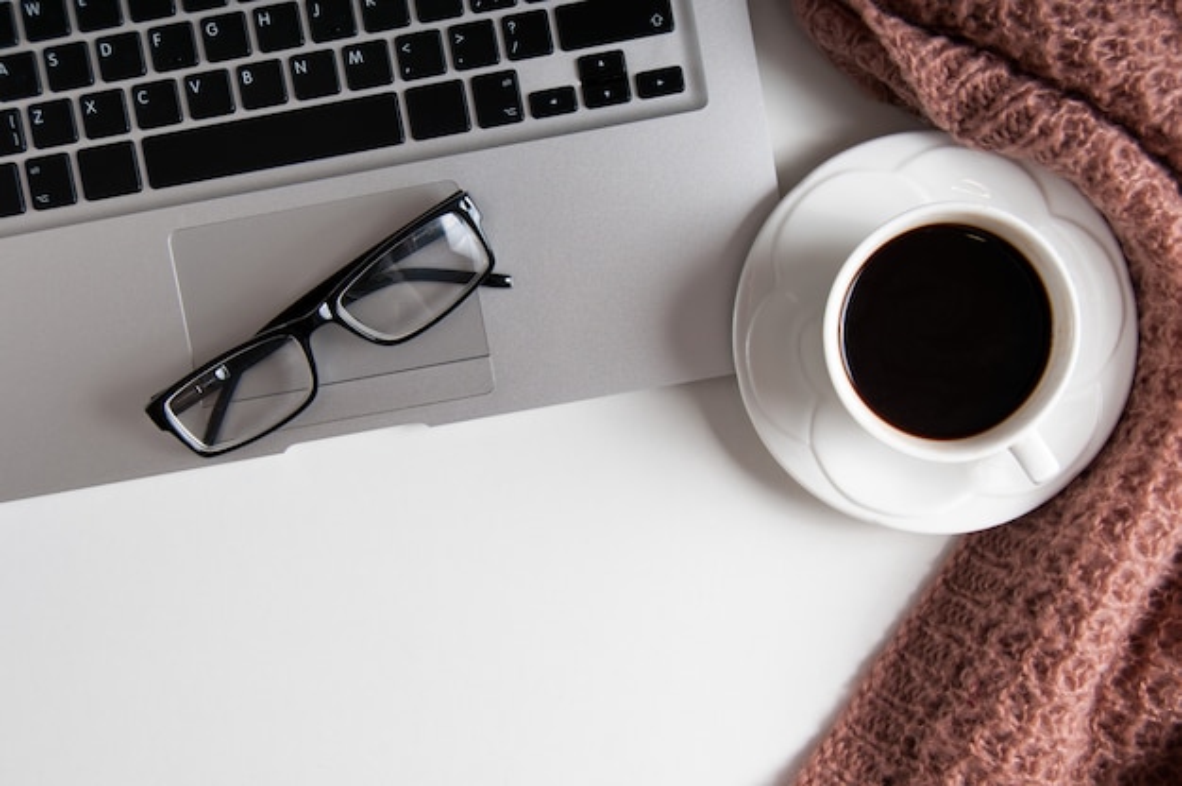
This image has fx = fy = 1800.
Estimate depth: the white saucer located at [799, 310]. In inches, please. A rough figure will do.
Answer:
25
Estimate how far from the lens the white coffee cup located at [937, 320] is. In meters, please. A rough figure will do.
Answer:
0.61
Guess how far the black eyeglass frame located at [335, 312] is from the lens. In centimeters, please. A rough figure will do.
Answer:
63
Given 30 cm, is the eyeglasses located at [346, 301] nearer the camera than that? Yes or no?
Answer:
no
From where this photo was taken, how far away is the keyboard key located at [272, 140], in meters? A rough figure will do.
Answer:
0.62
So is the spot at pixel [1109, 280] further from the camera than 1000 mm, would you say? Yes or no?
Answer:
no
